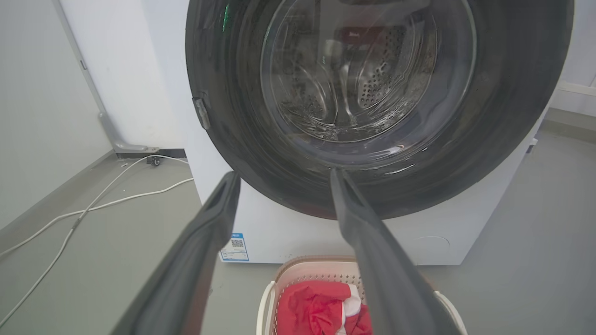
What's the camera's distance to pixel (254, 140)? The depth is 37.0 centimeters.
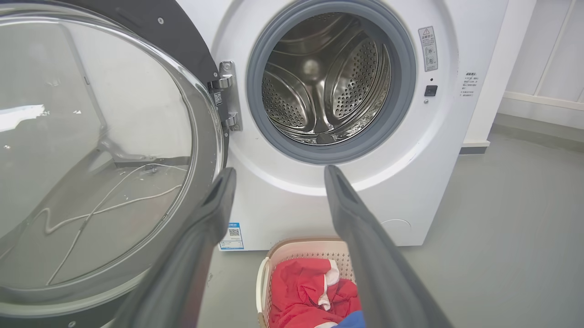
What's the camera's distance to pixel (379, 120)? The depth is 50.8 centimeters.
